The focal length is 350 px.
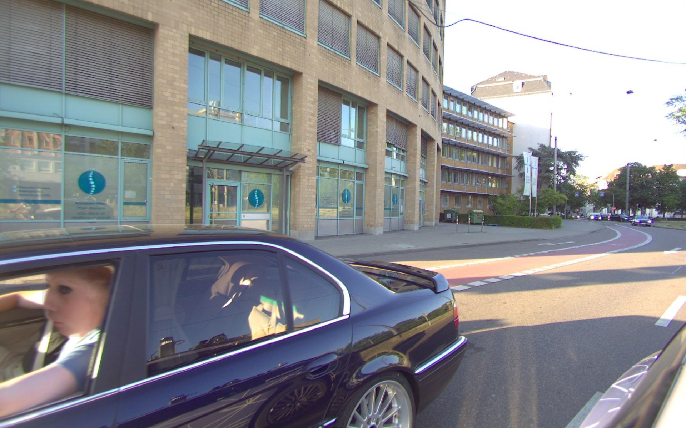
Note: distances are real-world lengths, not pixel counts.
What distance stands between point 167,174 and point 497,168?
53.0 m

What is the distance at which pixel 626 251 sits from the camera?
48.8ft

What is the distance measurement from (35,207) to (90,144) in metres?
3.24

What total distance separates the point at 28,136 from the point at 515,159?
206 ft

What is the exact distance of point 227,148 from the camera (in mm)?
11932

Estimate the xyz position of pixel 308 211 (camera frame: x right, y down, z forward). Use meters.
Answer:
(-1.25, 0.07, 15.09)

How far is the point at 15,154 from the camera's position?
31.6ft

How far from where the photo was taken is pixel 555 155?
51832 mm

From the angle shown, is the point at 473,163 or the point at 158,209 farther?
the point at 473,163

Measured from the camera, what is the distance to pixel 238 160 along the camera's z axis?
43.4 feet

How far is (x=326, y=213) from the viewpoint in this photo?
17060 mm

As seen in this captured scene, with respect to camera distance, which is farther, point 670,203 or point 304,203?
point 670,203

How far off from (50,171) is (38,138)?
7.21ft

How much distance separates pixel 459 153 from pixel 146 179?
143 ft

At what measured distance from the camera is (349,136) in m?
18.1

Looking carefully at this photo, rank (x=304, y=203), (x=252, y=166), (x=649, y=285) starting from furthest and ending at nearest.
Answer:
(x=304, y=203) > (x=252, y=166) > (x=649, y=285)

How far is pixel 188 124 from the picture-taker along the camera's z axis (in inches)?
485

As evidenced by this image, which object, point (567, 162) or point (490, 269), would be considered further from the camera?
point (567, 162)

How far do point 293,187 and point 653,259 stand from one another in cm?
1347

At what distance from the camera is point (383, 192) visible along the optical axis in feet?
63.8

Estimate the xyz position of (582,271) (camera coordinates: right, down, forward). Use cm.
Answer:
(653, 158, 950)

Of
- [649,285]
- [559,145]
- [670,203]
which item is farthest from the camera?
[670,203]

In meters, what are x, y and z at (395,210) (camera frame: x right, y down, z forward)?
(3.92, 0.07, 24.22)
